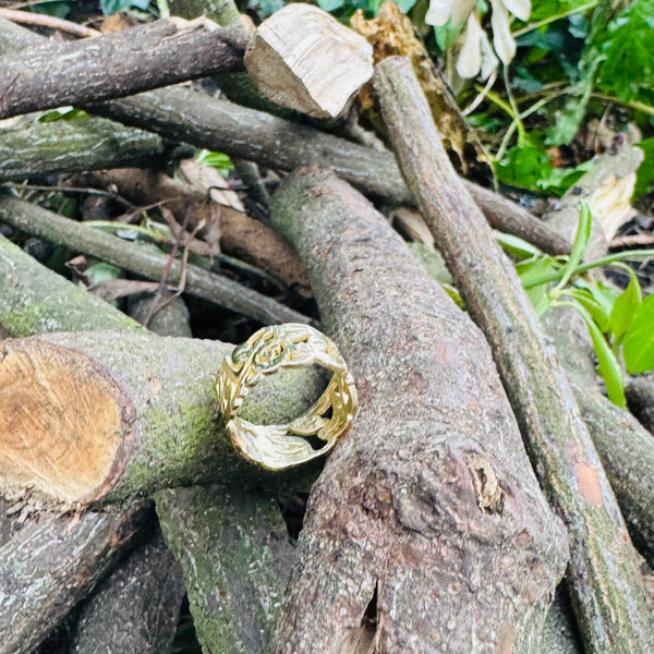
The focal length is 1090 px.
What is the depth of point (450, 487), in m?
0.164
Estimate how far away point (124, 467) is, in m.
0.172
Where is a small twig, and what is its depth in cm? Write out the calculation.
Position in the image: (167, 269)
Edge pixels: (146, 326), (190, 204)
Apparent size = √((190 - 146)² + (326 - 204)²) = 130 px
True size ≈ 3.1 cm
Distance from the camera = focal length · true size / apparent size = 1090 · 3.1 / 130 = 26.0 cm
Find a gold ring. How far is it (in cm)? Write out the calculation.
Position in the image: (268, 363)
Edge pixels: (286, 324), (286, 467)
Apparent size = 467 - 324 = 143 px
True size ≈ 2.4 cm
Distance from the camera = focal length · true size / apparent size = 1090 · 2.4 / 143 = 18.3 cm
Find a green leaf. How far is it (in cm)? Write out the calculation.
Position in the image: (604, 360)
Edge pixels: (578, 304), (625, 408)
Apparent size = √((625 - 578)² + (408 - 304)²) = 114 px
True size ≈ 2.5 cm
Distance from the camera = focal length · true size / apparent size = 1090 · 2.5 / 114 = 23.9 cm
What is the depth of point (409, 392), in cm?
18.4
